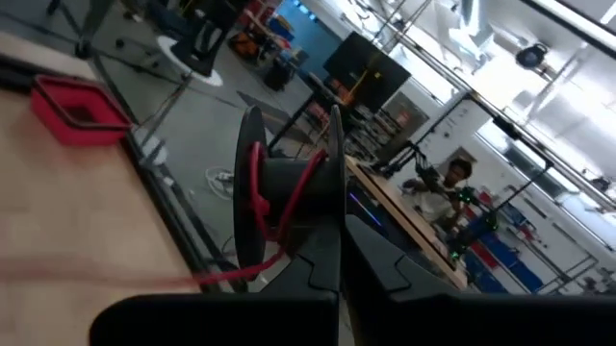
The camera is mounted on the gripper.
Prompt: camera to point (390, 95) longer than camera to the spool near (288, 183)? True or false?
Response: true

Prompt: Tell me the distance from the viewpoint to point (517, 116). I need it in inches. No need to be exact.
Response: 154 in

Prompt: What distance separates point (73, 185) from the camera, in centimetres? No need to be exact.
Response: 45 cm

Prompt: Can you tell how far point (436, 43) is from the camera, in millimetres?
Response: 4359 mm

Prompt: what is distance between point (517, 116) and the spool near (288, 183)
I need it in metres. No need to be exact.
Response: 4.67 m

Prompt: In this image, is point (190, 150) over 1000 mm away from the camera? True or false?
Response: true

